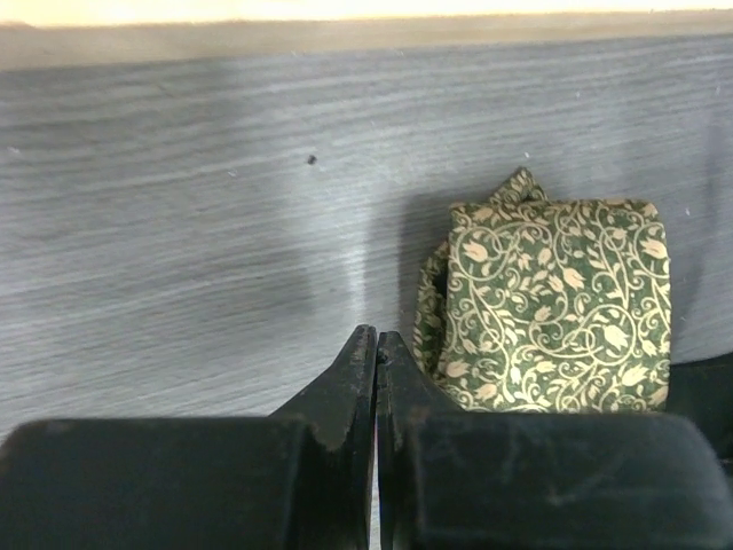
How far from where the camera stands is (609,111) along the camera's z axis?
20.1 centimetres

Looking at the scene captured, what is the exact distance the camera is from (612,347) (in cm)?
15.0

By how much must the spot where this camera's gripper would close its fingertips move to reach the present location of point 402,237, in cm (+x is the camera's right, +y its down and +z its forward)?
(1.1, -3.3, 3.4)

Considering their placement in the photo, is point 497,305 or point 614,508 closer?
point 614,508

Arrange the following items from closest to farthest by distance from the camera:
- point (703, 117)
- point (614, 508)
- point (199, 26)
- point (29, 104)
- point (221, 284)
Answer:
point (614, 508) → point (199, 26) → point (29, 104) → point (221, 284) → point (703, 117)

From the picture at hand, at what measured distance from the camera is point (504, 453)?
1.27 inches

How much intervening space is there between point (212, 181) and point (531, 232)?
10.1cm

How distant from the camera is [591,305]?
15.0 cm

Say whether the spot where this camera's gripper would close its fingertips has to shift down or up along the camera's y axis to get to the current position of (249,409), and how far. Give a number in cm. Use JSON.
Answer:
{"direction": "down", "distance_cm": 3.0}

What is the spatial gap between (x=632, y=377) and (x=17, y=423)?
7.56 inches

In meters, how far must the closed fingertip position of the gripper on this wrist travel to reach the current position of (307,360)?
0.042

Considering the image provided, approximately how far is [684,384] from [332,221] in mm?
165

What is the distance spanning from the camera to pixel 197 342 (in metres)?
0.167

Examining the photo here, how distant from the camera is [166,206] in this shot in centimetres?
15.4

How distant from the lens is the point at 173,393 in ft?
0.552

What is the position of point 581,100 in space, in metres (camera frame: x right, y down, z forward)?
(0.086, -0.070, 0.195)

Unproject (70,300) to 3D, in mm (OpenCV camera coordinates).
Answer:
(-89, 8, 151)

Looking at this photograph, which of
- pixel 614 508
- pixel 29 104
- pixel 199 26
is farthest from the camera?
pixel 29 104

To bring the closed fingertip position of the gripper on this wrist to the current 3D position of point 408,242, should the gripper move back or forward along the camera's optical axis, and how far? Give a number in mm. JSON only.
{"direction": "forward", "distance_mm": 35}

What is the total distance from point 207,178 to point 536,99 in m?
0.125

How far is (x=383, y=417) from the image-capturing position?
0.081 metres

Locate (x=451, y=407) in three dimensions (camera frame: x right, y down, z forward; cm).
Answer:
(1.5, 2.3, 8.5)

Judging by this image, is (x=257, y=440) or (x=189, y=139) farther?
(x=189, y=139)

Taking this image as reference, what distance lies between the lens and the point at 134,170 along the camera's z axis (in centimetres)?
14.8

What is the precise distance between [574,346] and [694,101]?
14.5 centimetres

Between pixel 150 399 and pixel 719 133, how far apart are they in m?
0.267

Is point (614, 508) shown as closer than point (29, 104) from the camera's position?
Yes
